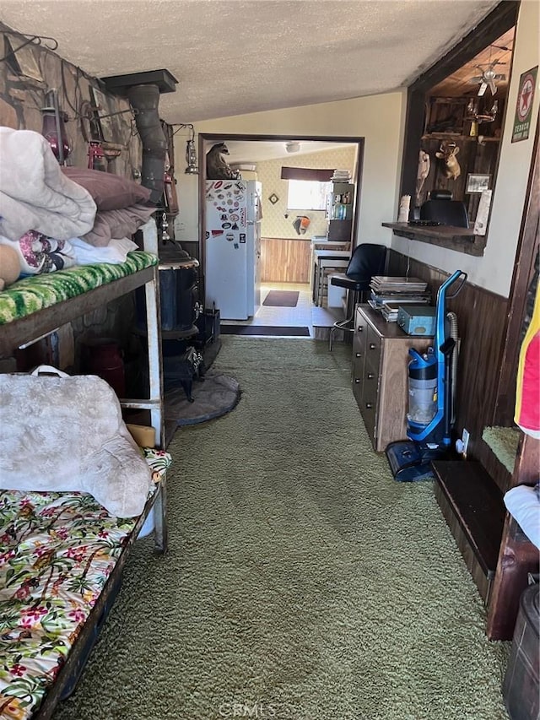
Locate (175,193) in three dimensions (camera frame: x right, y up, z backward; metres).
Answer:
(-0.87, 1.54, -4.65)

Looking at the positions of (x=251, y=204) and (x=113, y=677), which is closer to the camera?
(x=113, y=677)

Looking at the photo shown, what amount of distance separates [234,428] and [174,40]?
6.67 feet

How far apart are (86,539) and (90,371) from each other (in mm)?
1515

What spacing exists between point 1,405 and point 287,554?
3.87ft

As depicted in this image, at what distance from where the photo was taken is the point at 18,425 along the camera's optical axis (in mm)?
1673

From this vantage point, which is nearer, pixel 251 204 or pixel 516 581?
pixel 516 581

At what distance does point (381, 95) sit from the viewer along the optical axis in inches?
177

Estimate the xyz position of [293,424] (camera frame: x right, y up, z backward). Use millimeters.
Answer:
(145, -401, -3141)

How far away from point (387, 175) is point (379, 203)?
255mm

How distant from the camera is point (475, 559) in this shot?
1.84m

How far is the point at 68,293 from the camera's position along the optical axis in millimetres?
1153

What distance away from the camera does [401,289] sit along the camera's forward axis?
3.37 metres

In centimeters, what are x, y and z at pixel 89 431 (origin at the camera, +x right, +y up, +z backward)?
(-61, -24, -170)

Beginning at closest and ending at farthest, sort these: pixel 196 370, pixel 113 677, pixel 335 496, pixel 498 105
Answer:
1. pixel 113 677
2. pixel 335 496
3. pixel 196 370
4. pixel 498 105

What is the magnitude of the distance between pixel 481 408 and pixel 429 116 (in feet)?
9.96

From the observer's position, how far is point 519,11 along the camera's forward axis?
2.23 m

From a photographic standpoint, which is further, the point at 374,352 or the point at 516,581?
the point at 374,352

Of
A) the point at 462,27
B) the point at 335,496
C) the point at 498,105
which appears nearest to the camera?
the point at 335,496

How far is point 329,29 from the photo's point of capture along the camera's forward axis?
7.84 ft

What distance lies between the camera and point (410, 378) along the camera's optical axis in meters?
2.61

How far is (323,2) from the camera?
205cm

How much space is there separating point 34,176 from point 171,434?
1977 mm
